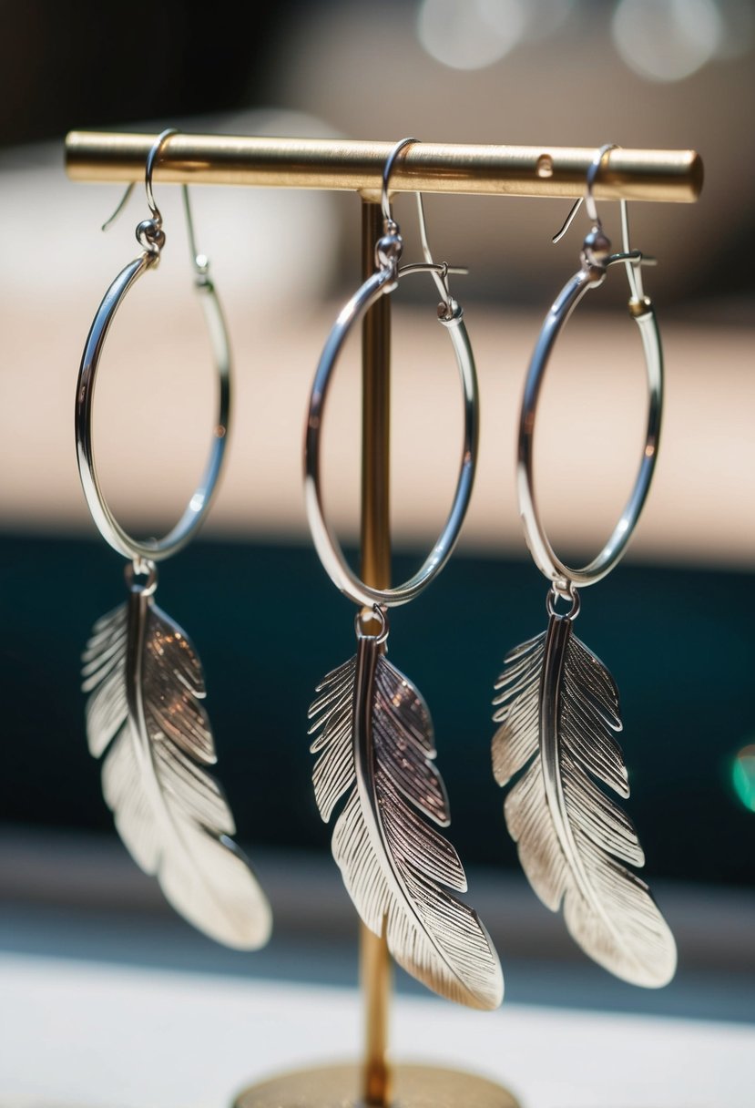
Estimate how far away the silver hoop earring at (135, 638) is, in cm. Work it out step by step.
Opposite edges: (161, 133), (217, 943)
Real span ≈ 13.9 cm
Span in the image = √((217 - 161)² + (943 - 133)²) = 812 px
Focal length ≈ 3170 px
Depth = focal length · real span / span in the image = 3170 · 13.9 / 812 = 54.3 cm
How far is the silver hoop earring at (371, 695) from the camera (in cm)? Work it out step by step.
Opposite edges: (392, 148), (431, 992)
Real span ≈ 13.8 cm
Span in the image = √((431 - 392)² + (992 - 148)²) = 845 px
Depth = focal length · real span / span in the image = 3170 · 13.8 / 845 = 51.8 cm
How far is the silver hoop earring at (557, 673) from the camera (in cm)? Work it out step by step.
Opposite edges: (599, 150), (609, 970)
Real span ≈ 13.4 cm
Span in the image = √((609 - 599)² + (970 - 150)²) = 820 px
Depth = focal length · real span / span in the image = 3170 · 13.4 / 820 = 51.8 cm
